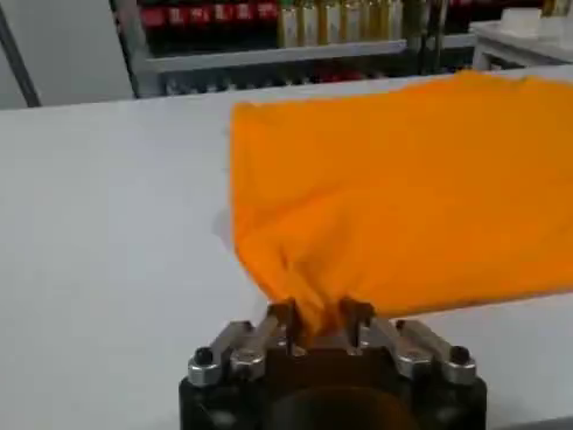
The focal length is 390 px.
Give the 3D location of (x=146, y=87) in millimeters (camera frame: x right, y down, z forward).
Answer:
(-459, -419, 1278)

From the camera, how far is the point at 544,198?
1.036 feet

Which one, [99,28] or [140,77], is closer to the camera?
[140,77]

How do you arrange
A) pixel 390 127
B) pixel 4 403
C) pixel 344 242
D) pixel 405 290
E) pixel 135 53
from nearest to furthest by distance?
pixel 4 403 < pixel 405 290 < pixel 344 242 < pixel 390 127 < pixel 135 53

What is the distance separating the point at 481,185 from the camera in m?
0.338

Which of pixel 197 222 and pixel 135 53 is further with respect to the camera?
pixel 135 53

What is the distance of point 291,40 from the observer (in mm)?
1279

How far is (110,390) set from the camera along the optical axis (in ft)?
0.634

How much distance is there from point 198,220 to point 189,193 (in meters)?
0.045

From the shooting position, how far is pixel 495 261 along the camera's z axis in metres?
0.263

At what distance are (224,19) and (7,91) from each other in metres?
1.215

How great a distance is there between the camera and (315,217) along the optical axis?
0.984 feet

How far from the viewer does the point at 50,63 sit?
1.767 m

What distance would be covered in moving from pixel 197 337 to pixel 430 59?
1.337 m

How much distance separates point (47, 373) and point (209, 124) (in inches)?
13.71

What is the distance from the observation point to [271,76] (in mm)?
1402

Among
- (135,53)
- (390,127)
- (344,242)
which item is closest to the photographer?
(344,242)

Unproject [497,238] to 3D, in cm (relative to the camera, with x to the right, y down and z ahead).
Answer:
(15.6, 1.8, 27.8)

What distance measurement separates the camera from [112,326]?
0.228m

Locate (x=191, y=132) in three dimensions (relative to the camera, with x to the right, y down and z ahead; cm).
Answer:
(-11.3, -9.9, 46.6)

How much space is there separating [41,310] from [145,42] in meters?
1.210

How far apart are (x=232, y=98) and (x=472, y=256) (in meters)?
0.420

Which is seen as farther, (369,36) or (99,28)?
(99,28)
